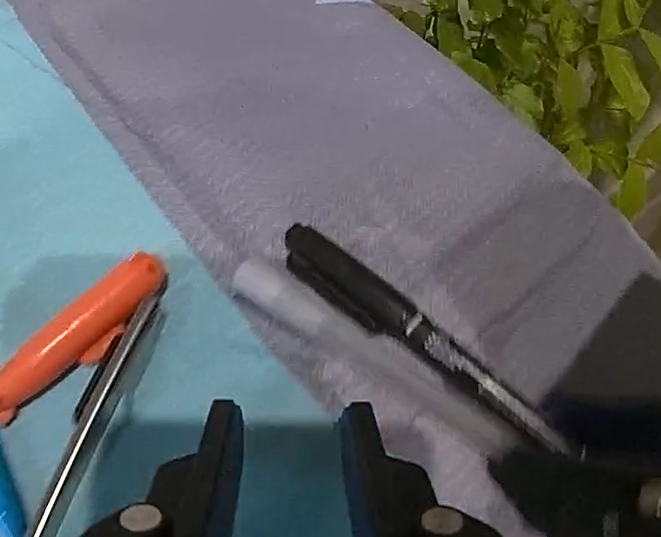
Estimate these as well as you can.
In this image, the depth of the point at (622, 254) is roughly 7.5 inches.
In this image, the depth of the point at (263, 224) is roughly 6.8 inches.
In this image, the depth of the point at (144, 479) is roughly 5.0 inches.
In this image, the depth of the point at (147, 208) is roughly 6.7 inches.
In this image, the depth of the point at (420, 418) is roughly 5.8 inches.
In this image, the depth of the point at (446, 156) is roughly 7.9 inches.
